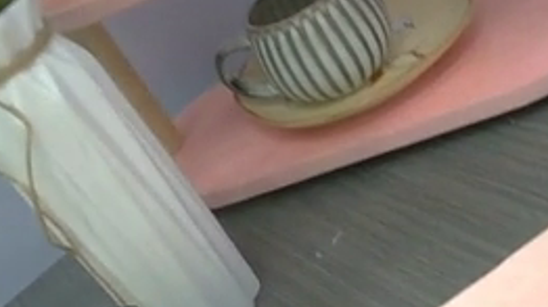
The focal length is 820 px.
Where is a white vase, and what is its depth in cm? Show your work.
Pixel: (51, 122)
Endpoints: (41, 218), (151, 135)
Size in pixels = √((151 − 41)² + (218 − 135)²) = 138 px
Physical size ≈ 7.6 cm
Distance from the camera = focal length × physical size / size in pixels = 820 × 7.6 / 138 = 45.2 cm
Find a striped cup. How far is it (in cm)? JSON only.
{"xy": [316, 38], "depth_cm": 55.2}
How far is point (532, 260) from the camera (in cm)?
46.0
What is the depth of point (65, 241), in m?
0.464
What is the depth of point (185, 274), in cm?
49.1
